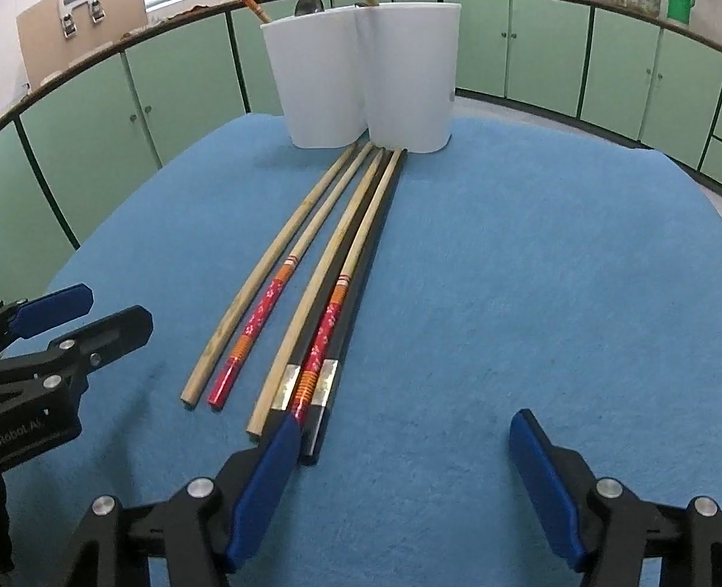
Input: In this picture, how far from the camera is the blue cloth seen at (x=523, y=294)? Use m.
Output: 0.162 meters
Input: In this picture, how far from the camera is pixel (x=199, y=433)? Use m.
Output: 0.134 meters
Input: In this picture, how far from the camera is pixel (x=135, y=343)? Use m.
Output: 0.140 meters
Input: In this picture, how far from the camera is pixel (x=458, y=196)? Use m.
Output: 0.227 meters
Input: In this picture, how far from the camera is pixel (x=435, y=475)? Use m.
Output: 0.111 meters
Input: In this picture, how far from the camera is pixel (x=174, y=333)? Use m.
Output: 0.175 meters
